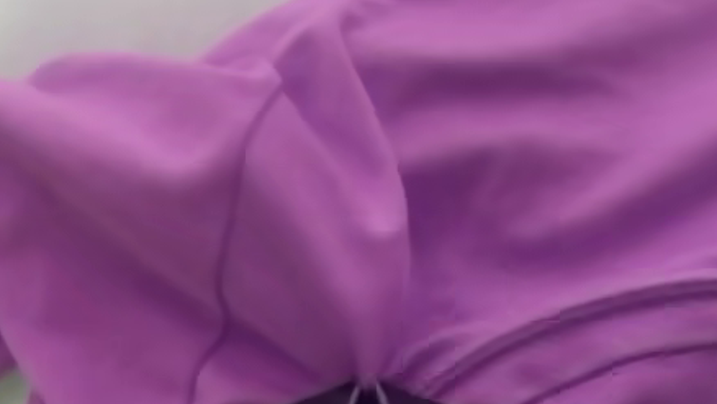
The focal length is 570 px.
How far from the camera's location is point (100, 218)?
5.18 inches

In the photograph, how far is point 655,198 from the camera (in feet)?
0.45

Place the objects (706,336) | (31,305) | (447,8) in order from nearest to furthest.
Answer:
(706,336)
(31,305)
(447,8)

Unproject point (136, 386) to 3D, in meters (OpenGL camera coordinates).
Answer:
(-0.056, -0.045, -0.128)

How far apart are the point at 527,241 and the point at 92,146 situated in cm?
11.3

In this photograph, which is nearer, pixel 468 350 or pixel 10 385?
pixel 468 350

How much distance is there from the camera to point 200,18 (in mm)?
184

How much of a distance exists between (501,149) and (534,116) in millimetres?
16

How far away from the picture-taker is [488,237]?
14.1 cm

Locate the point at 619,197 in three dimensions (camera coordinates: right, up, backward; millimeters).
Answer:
(68, 2, -136)

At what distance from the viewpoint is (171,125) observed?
136 millimetres

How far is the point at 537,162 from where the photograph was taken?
143mm

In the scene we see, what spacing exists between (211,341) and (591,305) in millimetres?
92

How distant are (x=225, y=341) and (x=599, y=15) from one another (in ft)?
0.48

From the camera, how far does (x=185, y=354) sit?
5.16 inches

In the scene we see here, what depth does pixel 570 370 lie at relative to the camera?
0.12 metres

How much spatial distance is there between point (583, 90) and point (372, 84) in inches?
2.41

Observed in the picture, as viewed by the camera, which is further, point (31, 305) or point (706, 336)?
point (31, 305)

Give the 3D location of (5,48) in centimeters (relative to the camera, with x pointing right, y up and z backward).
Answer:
(-14.2, 6.5, -19.1)

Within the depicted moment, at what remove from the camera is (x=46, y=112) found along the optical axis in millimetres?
136

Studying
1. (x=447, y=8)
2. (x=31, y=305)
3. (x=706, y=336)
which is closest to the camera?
(x=706, y=336)
